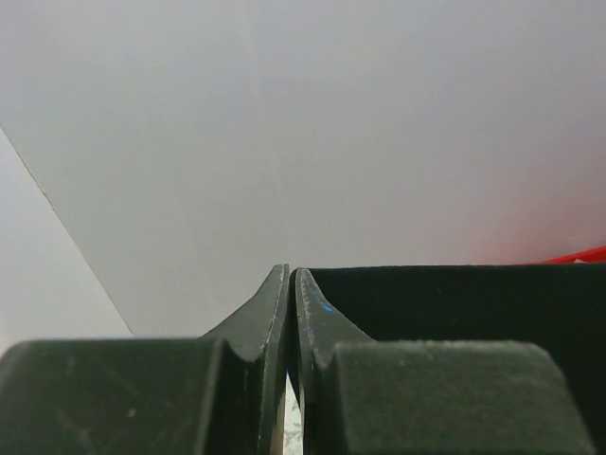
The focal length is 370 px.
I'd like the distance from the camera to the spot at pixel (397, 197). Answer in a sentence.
The spot at pixel (397, 197) sits 73 cm from the camera.

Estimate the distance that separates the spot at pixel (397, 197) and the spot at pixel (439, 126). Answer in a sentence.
Measured point to point, the spot at pixel (397, 197) and the spot at pixel (439, 126) are 15 cm apart.

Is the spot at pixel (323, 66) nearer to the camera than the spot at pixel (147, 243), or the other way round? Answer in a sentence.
Between the spot at pixel (147, 243) and the spot at pixel (323, 66), the one that comes first in depth is the spot at pixel (323, 66).

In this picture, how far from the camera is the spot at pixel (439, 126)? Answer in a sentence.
In this image, the depth of the spot at pixel (439, 126) is roughly 67 cm.

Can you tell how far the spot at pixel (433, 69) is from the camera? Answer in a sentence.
The camera is separated from the spot at pixel (433, 69) by 62 cm.

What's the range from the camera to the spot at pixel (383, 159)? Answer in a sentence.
The spot at pixel (383, 159) is at a depth of 68 cm.

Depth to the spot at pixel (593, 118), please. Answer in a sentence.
The spot at pixel (593, 118) appears at a camera distance of 71 cm.

